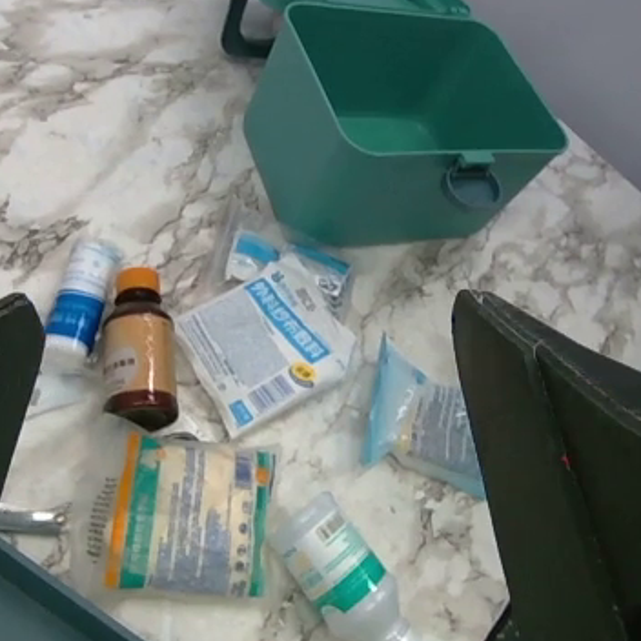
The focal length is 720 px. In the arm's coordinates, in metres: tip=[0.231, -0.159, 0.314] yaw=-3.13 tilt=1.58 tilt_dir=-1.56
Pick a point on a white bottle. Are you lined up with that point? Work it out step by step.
White bottle: pixel (323, 550)
Spot straight below the gripper: (73, 604)
Error right in the picture: about 0.127 m
Error up in the picture: about 0.032 m
Picture right, in the arm's axes = (cos(yaw), sin(yaw)) = (cos(-3.13), sin(-3.13)) = (-1.000, -0.012)
Picture up, in the arm's axes = (-sin(yaw), cos(yaw)) = (0.012, -1.000)
Move = error right * picture right + error up * picture up = 0.127 * (-1.000, -0.012) + 0.032 * (0.012, -1.000) = (-0.127, -0.034) m
Goal = tip + move = (0.231, -0.159) + (-0.127, -0.034) = (0.104, -0.193) m
Distance to move = sqrt((-0.127)^2 + (-0.034)^2) = 0.131 m
Lined up (within 0.02 m)? 0.131 >= 0.02, so no
